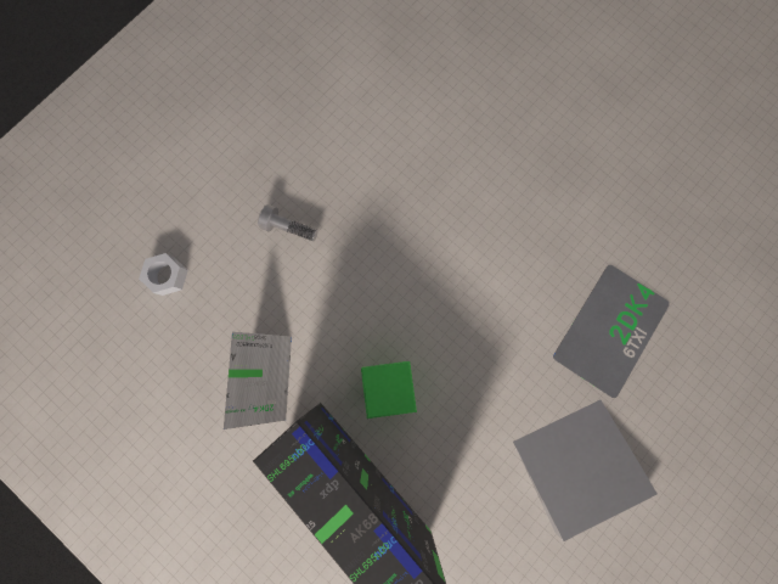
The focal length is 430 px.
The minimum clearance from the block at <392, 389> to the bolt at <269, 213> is 9.9 cm.
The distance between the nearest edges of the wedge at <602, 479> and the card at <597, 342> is 0.6 cm.
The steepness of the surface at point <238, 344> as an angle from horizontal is 57°.
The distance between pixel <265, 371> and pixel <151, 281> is 10.7 cm.
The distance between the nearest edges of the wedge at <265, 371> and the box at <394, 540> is 0.7 cm.
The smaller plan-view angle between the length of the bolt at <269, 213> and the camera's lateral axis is 21°.
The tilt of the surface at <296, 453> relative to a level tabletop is 0°.
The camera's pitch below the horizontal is 81°.
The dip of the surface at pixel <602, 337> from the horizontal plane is 0°.
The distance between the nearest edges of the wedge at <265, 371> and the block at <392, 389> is 5.3 cm.
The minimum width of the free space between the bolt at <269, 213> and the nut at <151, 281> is 6.2 cm.
